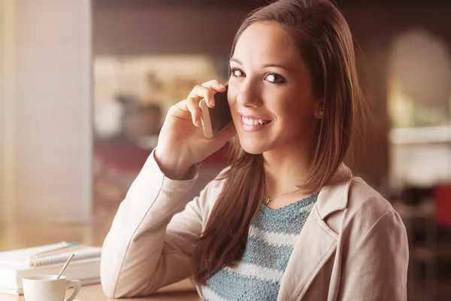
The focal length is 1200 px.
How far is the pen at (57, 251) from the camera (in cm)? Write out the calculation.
Edges: (29, 256), (85, 245)
Physical size parallel to the image plane ≈ 9.6 cm
Apparent size = √((85 − 29)² + (256 − 245)²) = 57 px
Distance = focal length × physical size / apparent size = 1200 × 9.6 / 57 = 202.1 cm
